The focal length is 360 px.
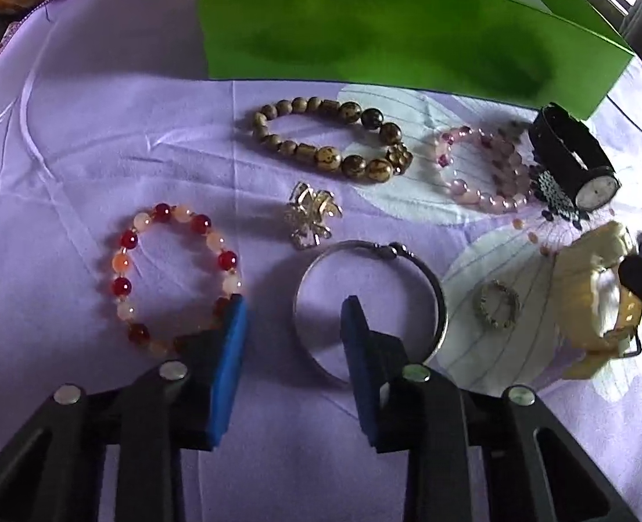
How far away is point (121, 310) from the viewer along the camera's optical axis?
0.395 feet

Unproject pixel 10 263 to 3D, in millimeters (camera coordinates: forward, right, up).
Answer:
(119, -143, -7)

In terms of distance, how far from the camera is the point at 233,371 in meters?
0.096

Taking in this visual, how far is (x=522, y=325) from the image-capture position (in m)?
0.141

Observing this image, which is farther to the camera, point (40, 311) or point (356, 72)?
point (356, 72)

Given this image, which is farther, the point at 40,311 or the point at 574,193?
the point at 574,193

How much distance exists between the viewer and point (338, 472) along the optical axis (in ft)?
0.369

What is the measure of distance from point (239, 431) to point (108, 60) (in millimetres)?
222

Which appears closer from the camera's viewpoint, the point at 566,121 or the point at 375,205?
the point at 375,205

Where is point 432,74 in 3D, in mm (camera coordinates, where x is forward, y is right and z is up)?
(175, 65, 103)

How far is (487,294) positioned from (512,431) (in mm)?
88

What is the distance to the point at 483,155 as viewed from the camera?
0.571 ft

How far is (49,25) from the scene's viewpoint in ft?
0.604

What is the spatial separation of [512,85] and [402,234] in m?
0.130

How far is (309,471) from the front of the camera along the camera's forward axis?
0.112 meters

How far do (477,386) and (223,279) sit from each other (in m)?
0.110

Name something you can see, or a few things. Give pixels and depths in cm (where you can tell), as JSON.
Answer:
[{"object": "red bead bracelet", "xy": [171, 271]}, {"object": "open green box", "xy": [409, 27], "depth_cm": 14.5}, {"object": "silver bangle", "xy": [369, 306]}, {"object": "silver brooch", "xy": [311, 213], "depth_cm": 13.5}, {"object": "small sparkly ring", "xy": [497, 303]}]

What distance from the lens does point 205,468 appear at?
10.7 cm
